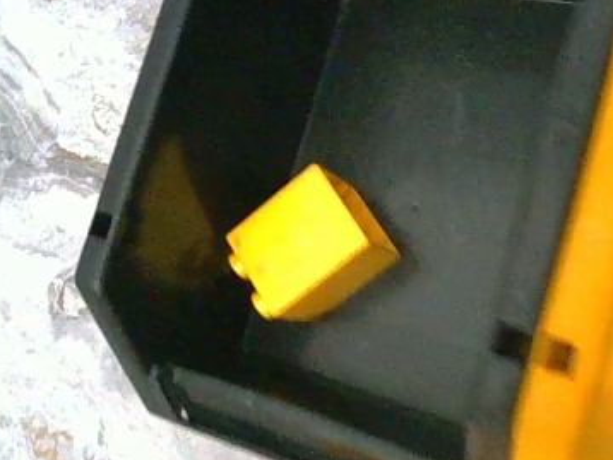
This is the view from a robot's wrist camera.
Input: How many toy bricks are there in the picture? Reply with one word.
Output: One
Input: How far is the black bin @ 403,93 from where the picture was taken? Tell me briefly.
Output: The z-distance from the camera to the black bin @ 403,93 is 236 mm.
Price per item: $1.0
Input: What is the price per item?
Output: $1.0 per item
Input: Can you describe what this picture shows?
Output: A close-up view looks down into a black plastic container with something yellow lying inside it, on a pale mottled surface.
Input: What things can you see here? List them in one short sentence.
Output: I can see a yellow toy brick, a black plastic bin, part of a yellow-orange object at the right edge, and a marbled light surface.
